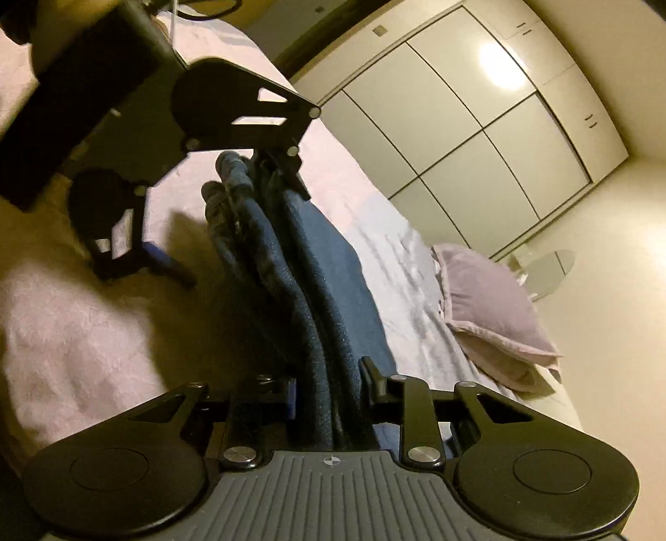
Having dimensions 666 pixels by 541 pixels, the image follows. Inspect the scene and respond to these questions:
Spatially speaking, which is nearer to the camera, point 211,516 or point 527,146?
point 211,516

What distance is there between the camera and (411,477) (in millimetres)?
47

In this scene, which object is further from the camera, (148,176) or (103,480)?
(148,176)

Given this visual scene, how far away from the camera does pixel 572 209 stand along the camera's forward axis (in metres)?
1.765

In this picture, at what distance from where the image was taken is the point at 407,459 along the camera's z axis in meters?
0.053

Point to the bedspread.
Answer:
(374, 233)

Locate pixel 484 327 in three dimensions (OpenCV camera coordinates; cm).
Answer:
(44.4, 16.2, 81.4)

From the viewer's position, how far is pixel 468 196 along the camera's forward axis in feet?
6.466

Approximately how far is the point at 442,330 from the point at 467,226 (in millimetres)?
1561

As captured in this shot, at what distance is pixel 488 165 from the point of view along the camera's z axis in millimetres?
1862

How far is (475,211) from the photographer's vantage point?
1.989 meters

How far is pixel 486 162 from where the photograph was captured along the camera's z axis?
6.095 ft

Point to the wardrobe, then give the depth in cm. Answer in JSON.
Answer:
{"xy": [471, 137], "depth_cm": 182.8}

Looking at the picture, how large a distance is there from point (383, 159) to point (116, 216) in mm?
2069

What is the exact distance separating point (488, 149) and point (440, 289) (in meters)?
1.406

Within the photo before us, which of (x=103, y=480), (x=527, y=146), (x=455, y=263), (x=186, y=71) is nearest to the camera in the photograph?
(x=103, y=480)

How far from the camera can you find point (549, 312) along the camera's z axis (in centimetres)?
129.2

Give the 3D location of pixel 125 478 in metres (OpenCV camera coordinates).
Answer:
(-0.040, 0.039, 0.038)

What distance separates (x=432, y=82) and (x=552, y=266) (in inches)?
56.45

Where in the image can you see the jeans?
[324,267]
